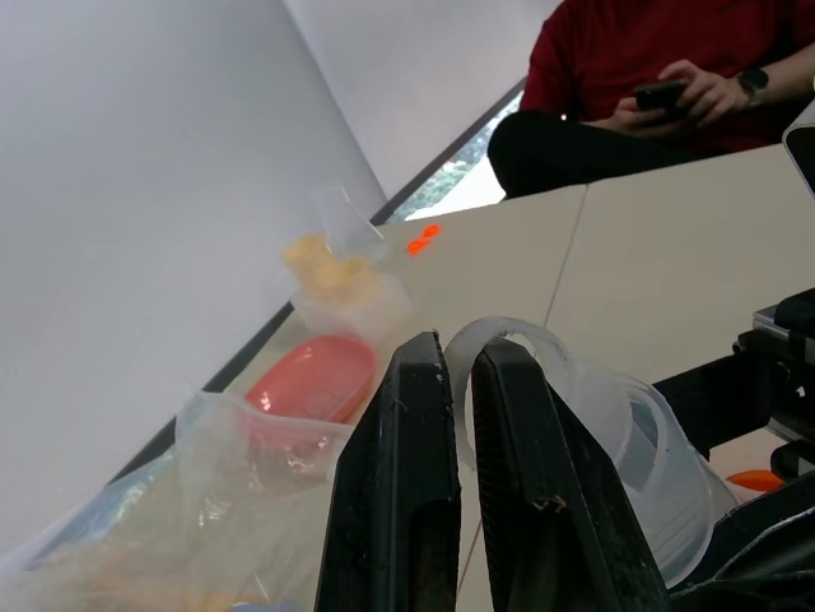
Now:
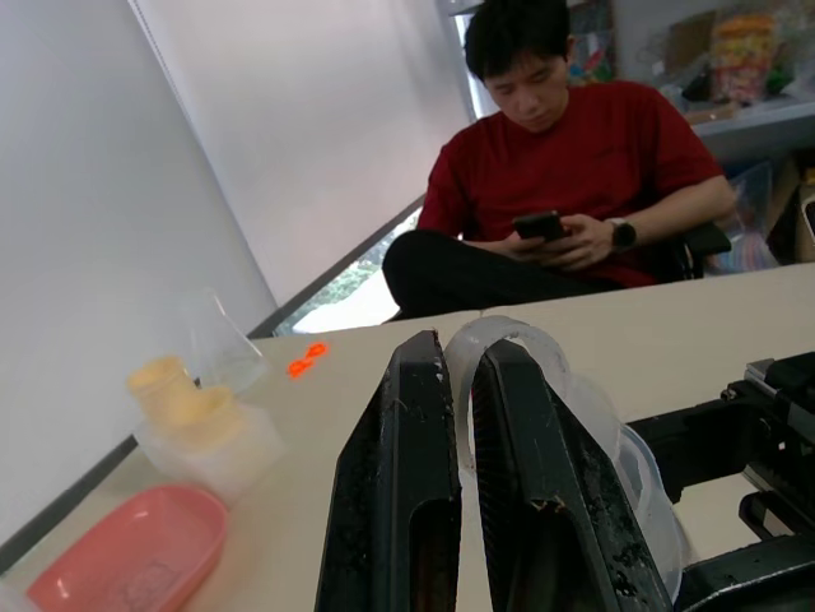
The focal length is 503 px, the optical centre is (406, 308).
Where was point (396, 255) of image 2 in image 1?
[499, 142]
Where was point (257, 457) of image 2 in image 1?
[392, 312]
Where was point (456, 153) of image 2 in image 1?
[559, 27]
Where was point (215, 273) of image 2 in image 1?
[332, 170]
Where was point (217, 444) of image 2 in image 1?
[360, 301]
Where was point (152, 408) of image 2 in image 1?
[304, 276]
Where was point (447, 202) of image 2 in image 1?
[550, 81]
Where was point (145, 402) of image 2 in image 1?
[299, 272]
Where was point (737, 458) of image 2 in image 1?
moved
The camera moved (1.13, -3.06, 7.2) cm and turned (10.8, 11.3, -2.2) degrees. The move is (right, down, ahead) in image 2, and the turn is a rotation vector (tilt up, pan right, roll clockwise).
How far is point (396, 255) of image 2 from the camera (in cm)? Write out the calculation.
Match in image 1: (499, 142)
Lens distortion: small
Without the rotation = (499, 142) rotated by (-10.8, -11.3, 2.2) degrees = (401, 246)
Parallax in y = 246 − 255 = -9 px, too small to triangulate
Estimated depth ≈ 79.0 cm
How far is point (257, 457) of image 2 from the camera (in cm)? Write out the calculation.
Match in image 1: (392, 312)
Lens distortion: small
Without the rotation = (392, 312) rotated by (-10.8, -11.3, 2.2) degrees = (287, 407)
Parallax in y = 407 − 457 = -50 px
Pixels from centre = 407 − 308 = 99 px
Depth = (focal length × move down − pixels from centre × move ahead) / parallax = (503 × (-3.06) − 99 × 7.2) / (-50) = (-1539.18 − 712.8) / (-50) = -2251.98 / (-50) = 45.0 cm
